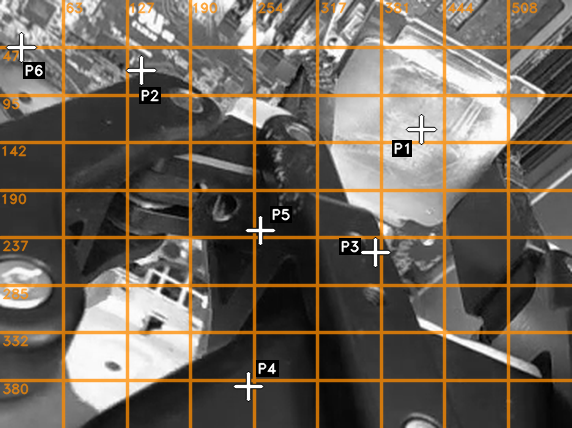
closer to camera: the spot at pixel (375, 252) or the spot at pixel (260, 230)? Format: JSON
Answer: {"result": "spot at pixel (375, 252)"}
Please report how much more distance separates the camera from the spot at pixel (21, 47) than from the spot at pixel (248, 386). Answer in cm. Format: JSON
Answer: {"result_cm": 20.8}
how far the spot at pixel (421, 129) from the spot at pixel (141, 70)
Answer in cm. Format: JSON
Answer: {"result_cm": 17.1}
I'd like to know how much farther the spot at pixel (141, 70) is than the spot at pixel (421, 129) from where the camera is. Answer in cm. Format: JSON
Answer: {"result_cm": 13.7}
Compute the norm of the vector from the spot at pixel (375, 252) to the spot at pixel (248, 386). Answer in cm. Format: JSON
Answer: {"result_cm": 2.8}
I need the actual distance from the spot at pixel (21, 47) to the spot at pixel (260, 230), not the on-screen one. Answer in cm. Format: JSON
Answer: {"result_cm": 21.2}
